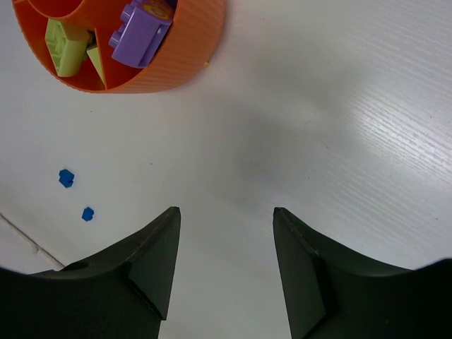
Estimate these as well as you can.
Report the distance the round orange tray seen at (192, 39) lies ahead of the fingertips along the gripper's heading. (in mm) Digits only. 117
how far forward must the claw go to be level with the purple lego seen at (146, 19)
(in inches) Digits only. 3.1
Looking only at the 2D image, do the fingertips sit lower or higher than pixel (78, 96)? lower
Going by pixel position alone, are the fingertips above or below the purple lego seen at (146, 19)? below
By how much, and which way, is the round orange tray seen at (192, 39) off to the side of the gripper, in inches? left: 0.9
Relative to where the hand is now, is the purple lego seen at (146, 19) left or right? left
